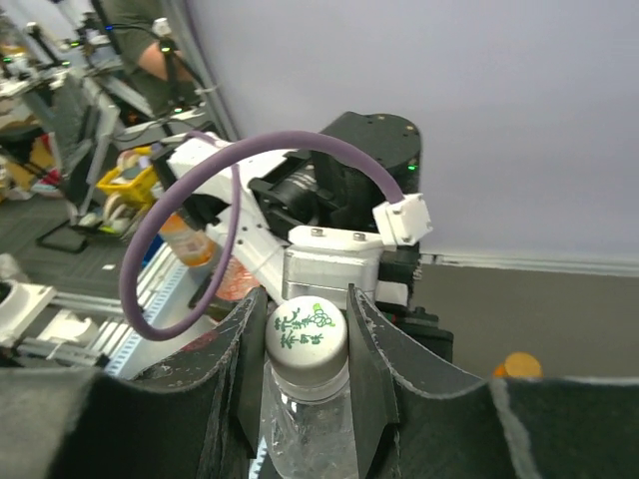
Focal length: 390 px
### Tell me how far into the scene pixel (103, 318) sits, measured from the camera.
0.854 meters.

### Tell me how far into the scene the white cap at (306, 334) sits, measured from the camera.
0.131 meters.

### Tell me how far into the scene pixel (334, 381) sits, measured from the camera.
0.137 meters.

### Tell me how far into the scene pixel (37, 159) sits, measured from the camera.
3.093 meters.

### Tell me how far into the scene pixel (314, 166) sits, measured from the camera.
0.259 meters.

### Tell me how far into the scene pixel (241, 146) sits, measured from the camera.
0.142 meters.

